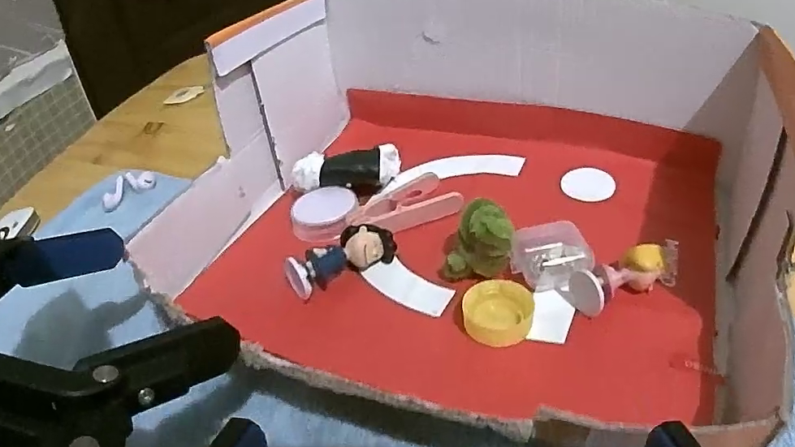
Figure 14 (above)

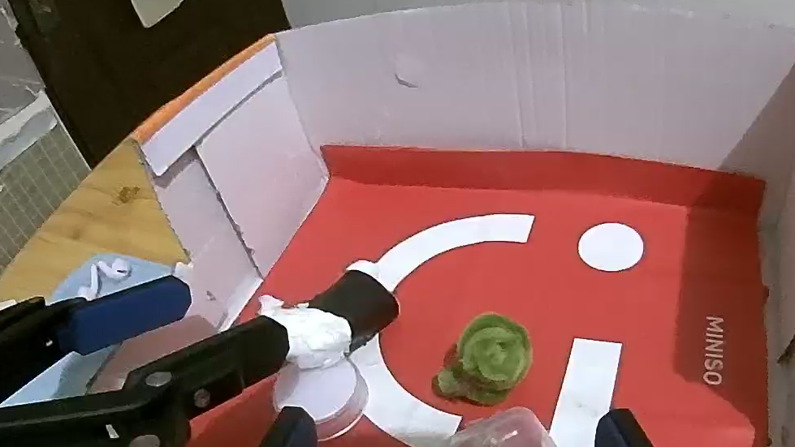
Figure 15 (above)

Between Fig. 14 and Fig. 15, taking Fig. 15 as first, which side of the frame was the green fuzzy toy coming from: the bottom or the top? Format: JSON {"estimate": "the bottom"}
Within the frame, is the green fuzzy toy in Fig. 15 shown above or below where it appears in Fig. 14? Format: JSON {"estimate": "below"}
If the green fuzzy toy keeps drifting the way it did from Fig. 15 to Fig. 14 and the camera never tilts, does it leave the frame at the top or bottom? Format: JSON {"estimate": "top"}
